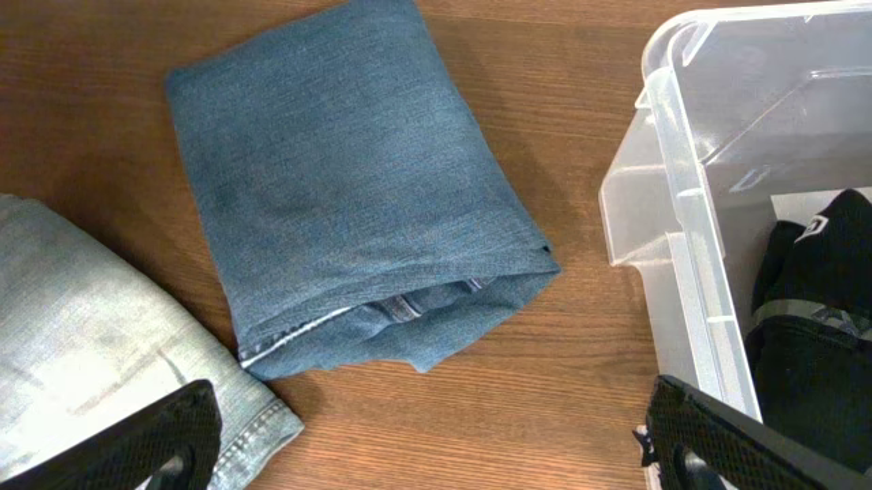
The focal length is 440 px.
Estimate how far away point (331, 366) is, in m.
0.280
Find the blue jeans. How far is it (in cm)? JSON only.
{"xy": [379, 249], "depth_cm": 25.2}
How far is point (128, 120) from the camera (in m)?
0.361
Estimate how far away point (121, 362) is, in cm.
26.5
